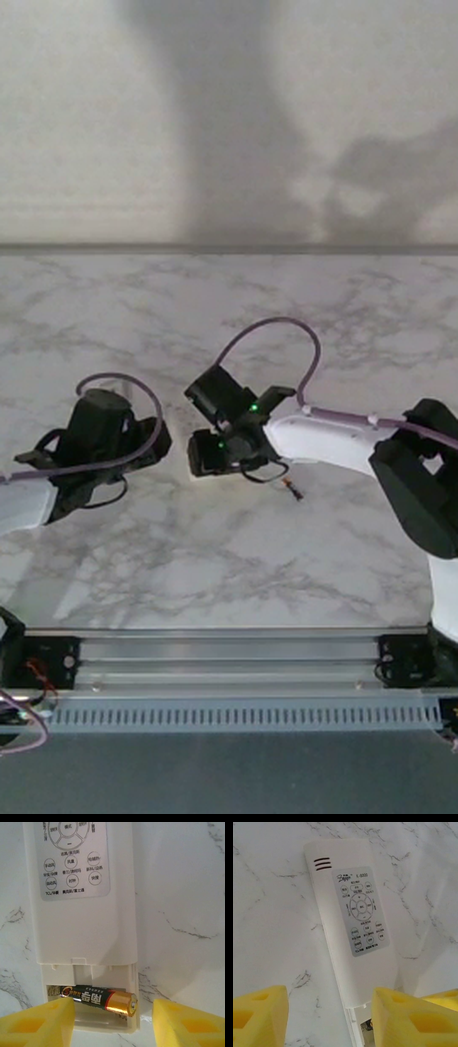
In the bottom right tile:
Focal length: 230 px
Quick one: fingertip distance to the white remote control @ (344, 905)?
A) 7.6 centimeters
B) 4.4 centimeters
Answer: A)
